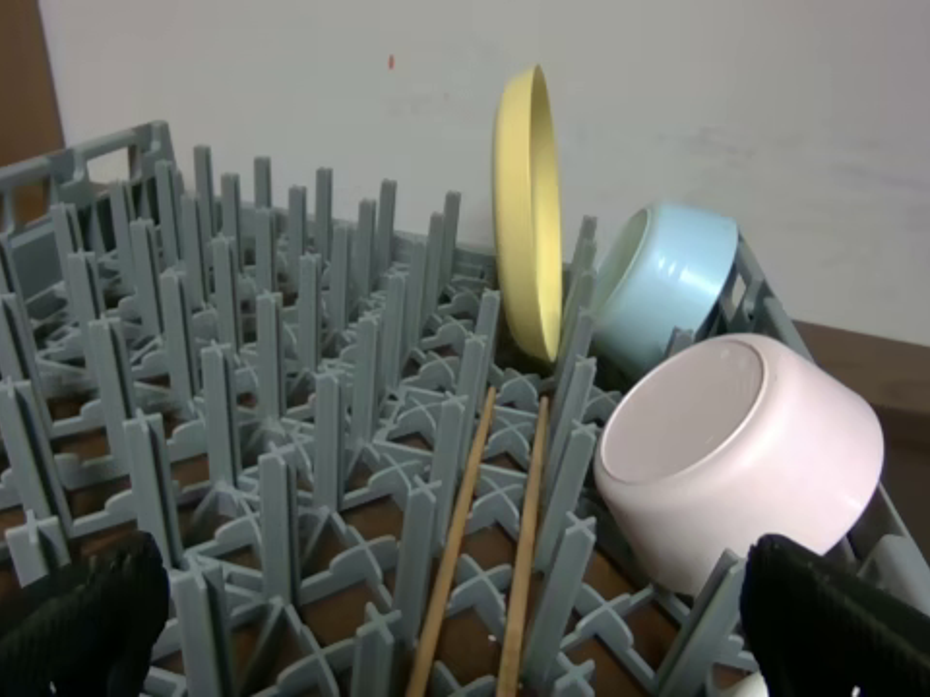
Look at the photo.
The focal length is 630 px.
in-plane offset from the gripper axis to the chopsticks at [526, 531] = 0.038 metres right, 0.135 metres down.
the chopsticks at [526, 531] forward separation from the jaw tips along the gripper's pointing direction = 0.157 metres.
